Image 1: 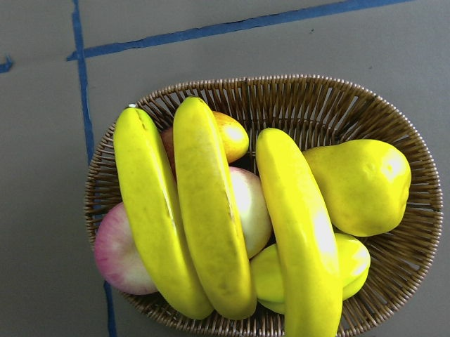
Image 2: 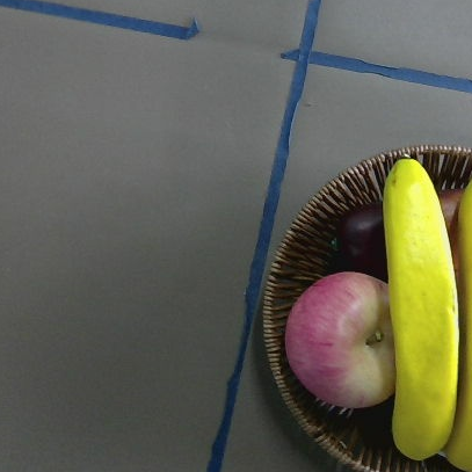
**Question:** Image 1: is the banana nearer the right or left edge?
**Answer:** Left

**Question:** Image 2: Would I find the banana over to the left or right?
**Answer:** Right

